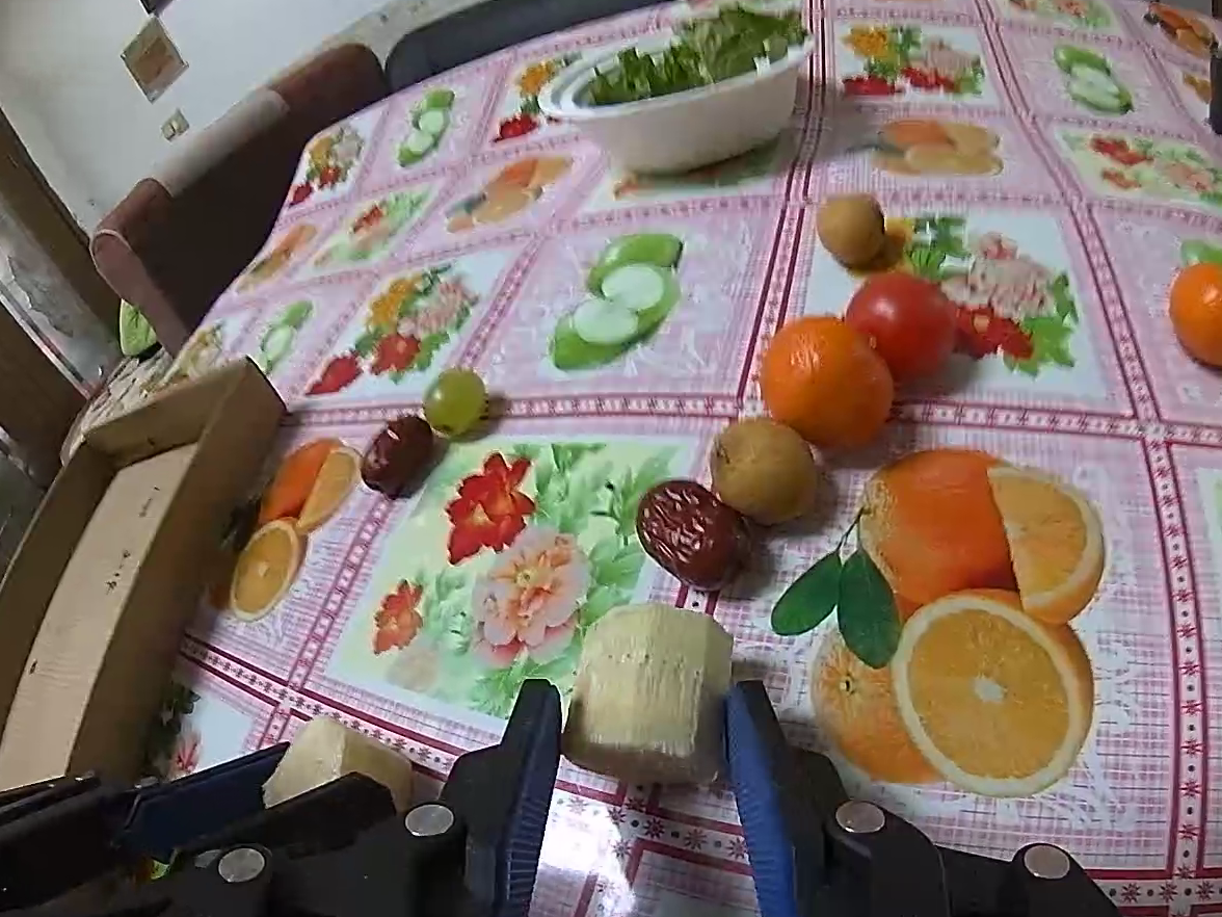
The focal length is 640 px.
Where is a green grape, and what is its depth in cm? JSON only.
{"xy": [456, 401], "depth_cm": 21.6}
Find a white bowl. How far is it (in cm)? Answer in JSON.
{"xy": [687, 130], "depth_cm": 25.5}
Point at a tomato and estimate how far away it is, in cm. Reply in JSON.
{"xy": [907, 317], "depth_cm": 15.6}
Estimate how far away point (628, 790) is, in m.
0.13
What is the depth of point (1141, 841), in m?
0.09
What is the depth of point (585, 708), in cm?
12.0
